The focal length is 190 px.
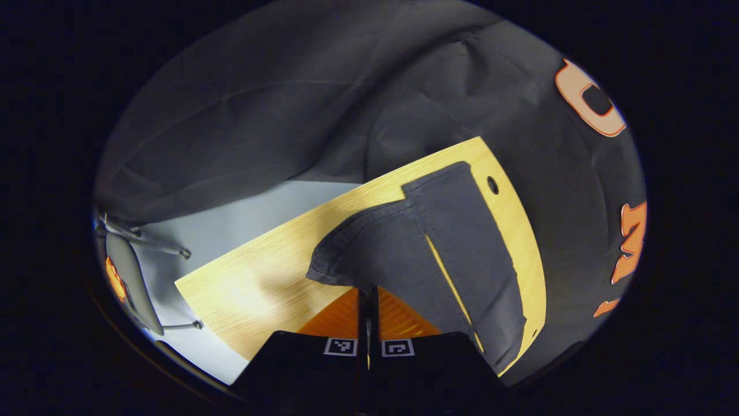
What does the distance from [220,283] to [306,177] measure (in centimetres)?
89.6

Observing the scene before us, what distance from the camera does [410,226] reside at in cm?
20.5

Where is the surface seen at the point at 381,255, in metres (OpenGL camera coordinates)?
(0.012, -0.050, -0.180)

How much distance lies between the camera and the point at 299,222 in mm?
162

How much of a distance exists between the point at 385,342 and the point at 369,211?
14.4cm

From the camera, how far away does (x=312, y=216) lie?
16.8 cm

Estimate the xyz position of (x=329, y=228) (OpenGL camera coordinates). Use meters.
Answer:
(-0.038, -0.019, -0.171)

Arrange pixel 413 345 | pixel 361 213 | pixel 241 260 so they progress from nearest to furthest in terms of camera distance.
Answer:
pixel 413 345, pixel 241 260, pixel 361 213

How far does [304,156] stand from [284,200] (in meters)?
0.336

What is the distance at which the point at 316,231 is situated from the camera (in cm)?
16.6

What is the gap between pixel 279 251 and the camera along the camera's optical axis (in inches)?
5.81

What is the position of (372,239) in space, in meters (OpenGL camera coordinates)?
(0.003, -0.032, -0.182)

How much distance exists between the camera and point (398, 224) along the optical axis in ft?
0.652

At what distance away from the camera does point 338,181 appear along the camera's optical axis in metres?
1.002

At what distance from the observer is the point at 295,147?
2.009ft

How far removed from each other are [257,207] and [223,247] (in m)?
0.332

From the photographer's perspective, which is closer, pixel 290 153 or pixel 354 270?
pixel 354 270

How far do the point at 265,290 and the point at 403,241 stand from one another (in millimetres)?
150

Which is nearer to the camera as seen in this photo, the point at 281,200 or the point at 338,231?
the point at 338,231

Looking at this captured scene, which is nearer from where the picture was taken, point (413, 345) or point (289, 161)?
point (413, 345)

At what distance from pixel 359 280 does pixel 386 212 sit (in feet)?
0.280

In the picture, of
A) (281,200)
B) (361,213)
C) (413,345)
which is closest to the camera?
(413,345)

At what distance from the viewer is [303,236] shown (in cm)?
16.0
